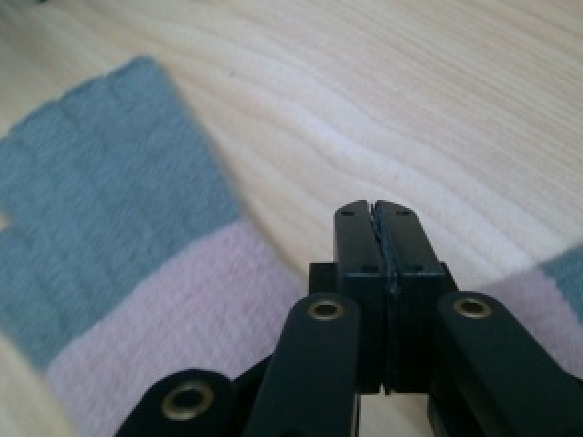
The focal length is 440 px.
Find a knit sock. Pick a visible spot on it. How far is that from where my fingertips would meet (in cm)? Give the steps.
Where the fingertips would meet: at (368, 231), depth ≈ 11.2 cm
Knit sock: at (133, 281), depth ≈ 15.6 cm
Forward = object depth − fingertip depth = 15.6 − 11.2 = 4.4 cm
Right of the fingertips ≈ -8.1 cm
Down from the fingertips ≈ 2.1 cm
Total distance = √(forward² + right² + down²) = √(4.4² + (-8.1)² + 2.1²) = 9.5 cm
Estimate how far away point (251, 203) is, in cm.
17.5
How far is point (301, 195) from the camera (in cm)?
17.4
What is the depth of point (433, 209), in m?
0.168
